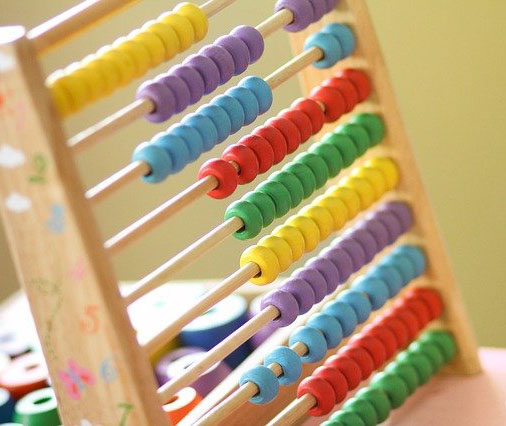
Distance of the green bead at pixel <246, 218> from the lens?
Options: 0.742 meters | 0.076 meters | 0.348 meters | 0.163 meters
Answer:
0.742 meters
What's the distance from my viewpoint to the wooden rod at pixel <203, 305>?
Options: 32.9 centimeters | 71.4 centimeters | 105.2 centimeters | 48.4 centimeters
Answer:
71.4 centimeters
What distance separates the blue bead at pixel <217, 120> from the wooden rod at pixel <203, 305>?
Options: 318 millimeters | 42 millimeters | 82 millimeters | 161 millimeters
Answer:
82 millimeters
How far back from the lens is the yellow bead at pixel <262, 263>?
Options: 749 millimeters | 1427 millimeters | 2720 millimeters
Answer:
749 millimeters
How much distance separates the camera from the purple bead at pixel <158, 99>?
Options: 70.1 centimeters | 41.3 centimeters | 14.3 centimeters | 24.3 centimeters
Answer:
70.1 centimeters
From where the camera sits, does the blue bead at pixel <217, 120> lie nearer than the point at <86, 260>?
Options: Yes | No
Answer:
No
